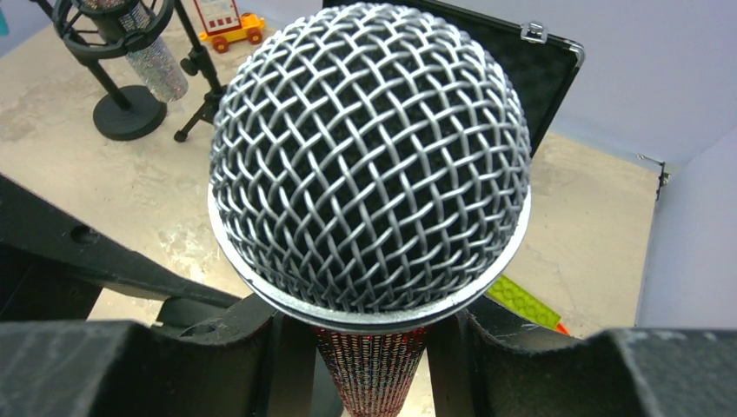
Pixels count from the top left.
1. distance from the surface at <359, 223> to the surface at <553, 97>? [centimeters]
My estimate is 43.7 centimeters.
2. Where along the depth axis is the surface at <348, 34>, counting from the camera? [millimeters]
Approximately 66 millimeters.
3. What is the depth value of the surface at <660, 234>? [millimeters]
I'd say 547 millimeters.
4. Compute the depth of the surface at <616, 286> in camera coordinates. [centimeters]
50.0 centimeters, roughly.
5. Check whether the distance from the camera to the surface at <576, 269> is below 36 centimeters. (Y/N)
N
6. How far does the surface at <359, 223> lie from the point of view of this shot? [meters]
Approximately 0.061 meters.
